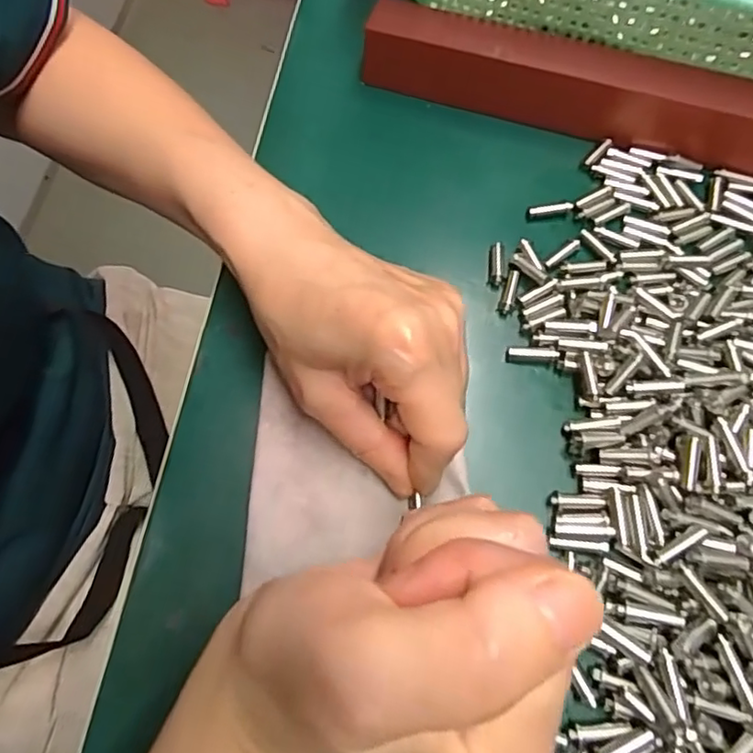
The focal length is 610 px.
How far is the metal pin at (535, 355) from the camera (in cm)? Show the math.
Opposite edges: (504, 355), (559, 357)
Real size ≈ 2.4 cm
Size in pixels = √((559 - 504)² + (357 - 355)²) = 55 px
Distance from the camera = focal length · real size / size in pixels = 610 · 2.4 / 55 = 26.6 cm
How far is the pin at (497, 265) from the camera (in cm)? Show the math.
Opposite edges: (496, 242), (496, 287)
Real size ≈ 2.1 cm
Size in pixels = 287 - 242 = 45 px
Distance from the camera = focal length · real size / size in pixels = 610 · 2.1 / 45 = 28.5 cm
